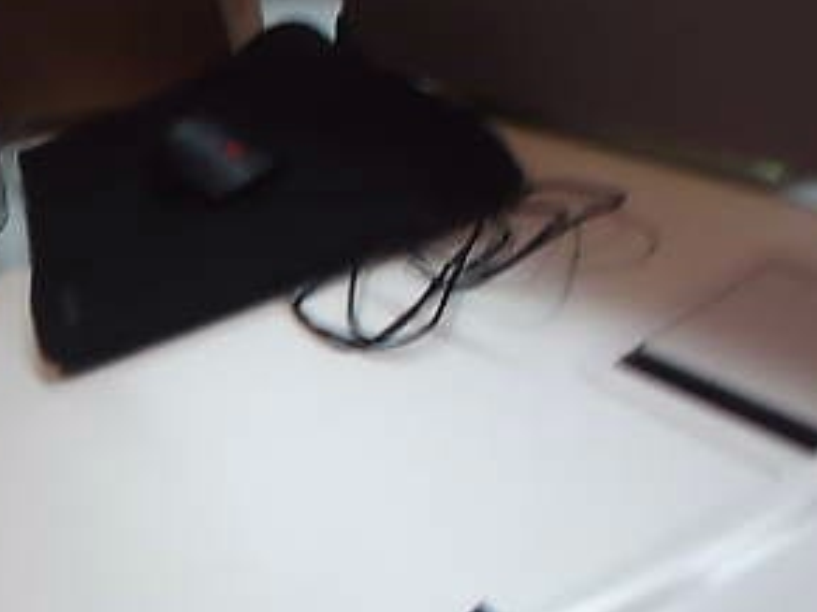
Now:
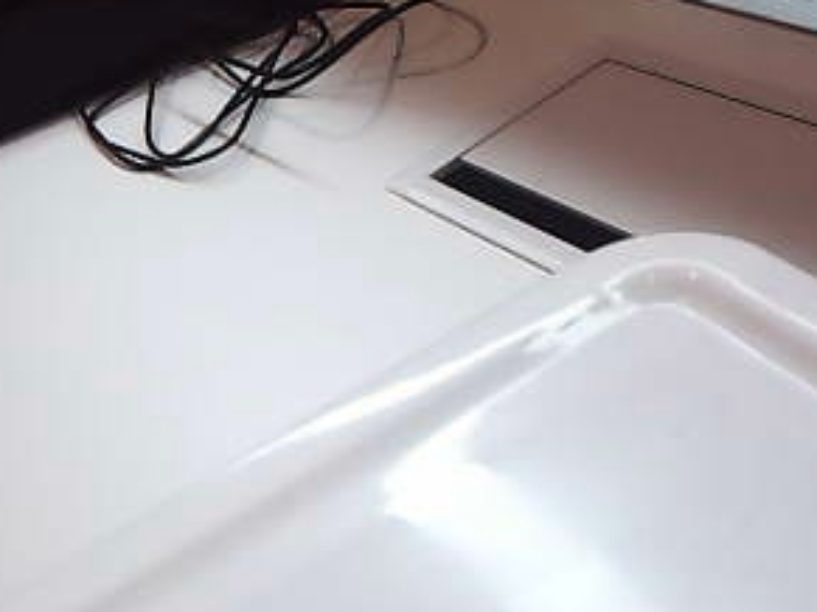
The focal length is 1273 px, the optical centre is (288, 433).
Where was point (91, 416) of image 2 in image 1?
[319, 562]
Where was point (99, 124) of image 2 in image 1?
[305, 308]
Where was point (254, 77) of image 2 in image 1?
[446, 270]
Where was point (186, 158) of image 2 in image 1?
[388, 341]
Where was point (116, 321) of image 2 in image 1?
[335, 480]
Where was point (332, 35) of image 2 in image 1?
[516, 236]
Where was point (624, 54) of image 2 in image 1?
[788, 262]
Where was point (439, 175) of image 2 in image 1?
[626, 361]
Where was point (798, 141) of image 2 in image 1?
out of view
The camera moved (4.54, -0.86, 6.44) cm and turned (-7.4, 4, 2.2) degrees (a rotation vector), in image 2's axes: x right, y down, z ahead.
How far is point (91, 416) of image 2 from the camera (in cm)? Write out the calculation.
Same point in image 1: (319, 562)
Lens distortion: small
Without the rotation = (319, 562) rotated by (7.4, -4, -2.2) degrees = (232, 398)
Disparity in x = 232 - 91 = 141 px
Pixels from centre = 232 - 288 = -56 px
Depth = (focal length × move right - pixels from centre × move ahead) / disparity = (1273 × 4.54 - (-56) × 6.44) / 141 = (5779.42 - (-360.64)) / 141 = 6140.06 / 141 = 43.5 cm
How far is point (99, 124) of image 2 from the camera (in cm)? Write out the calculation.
Same point in image 1: (305, 308)
Lens distortion: small
Without the rotation = (305, 308) rotated by (7.4, -4, -2.2) degrees = (207, 140)
Disparity in x = 207 - 99 = 108 px
Pixels from centre = 207 - 288 = -81 px
Depth = (focal length × move right - pixels from centre × move ahead) / disparity = (1273 × 4.54 - (-81) × 6.44) / 108 = (5779.42 - (-521.64)) / 108 = 6301.06 / 108 = 58.3 cm
